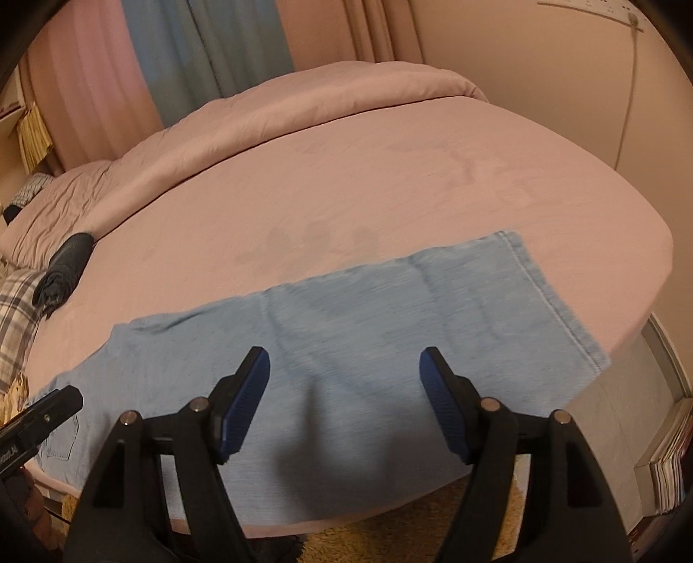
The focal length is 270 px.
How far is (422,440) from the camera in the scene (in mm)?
137

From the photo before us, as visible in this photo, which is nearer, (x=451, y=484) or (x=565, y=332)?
(x=451, y=484)

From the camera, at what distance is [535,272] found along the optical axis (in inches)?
7.25

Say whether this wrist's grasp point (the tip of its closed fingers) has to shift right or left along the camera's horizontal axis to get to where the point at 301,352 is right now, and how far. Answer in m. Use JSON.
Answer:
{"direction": "left", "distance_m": 0.036}

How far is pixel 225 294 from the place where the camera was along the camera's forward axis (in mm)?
257

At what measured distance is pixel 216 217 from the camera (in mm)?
375

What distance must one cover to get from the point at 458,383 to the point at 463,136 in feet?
1.449

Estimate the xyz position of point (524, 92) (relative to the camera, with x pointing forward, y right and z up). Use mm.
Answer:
(598, 629, 684)

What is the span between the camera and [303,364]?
0.611ft

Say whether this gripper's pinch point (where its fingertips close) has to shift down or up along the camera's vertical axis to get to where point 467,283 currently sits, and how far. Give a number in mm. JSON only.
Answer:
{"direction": "up", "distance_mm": 37}

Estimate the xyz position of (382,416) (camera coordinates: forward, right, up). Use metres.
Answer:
(0.152, 0.022, -0.083)

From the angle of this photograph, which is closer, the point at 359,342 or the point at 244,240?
the point at 359,342

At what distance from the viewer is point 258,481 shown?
0.135m

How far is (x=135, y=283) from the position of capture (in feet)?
1.052

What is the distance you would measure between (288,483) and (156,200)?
71.6cm

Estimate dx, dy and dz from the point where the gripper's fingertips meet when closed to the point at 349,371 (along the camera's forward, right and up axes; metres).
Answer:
(0.046, 0.000, -0.023)

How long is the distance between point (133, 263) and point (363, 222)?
41.7 centimetres

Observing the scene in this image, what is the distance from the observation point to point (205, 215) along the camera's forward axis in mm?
392

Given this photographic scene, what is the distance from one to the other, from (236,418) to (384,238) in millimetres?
213

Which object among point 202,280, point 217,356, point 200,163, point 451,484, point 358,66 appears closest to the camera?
point 451,484

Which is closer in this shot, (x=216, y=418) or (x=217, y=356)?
(x=216, y=418)

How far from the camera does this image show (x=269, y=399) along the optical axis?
174 millimetres

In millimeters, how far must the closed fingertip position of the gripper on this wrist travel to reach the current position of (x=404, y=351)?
61

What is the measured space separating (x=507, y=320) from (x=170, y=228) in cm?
51.7

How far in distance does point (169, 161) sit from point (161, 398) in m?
0.604

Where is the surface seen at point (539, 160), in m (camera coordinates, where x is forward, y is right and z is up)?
(0.297, 0.293, 0.189)

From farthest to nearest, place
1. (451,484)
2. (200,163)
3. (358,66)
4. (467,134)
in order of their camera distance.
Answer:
(358,66) → (200,163) → (467,134) → (451,484)
